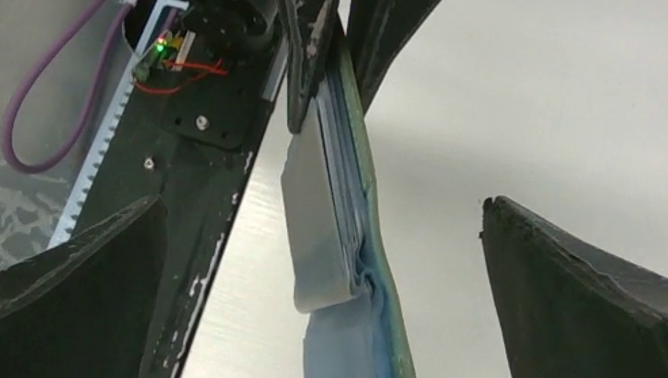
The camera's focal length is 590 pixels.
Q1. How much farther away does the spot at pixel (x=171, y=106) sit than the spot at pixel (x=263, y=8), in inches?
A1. approx. 3.8 inches

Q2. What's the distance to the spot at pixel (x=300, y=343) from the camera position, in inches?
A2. approx. 17.5 inches

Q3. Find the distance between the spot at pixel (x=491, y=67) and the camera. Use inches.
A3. approx. 19.6 inches

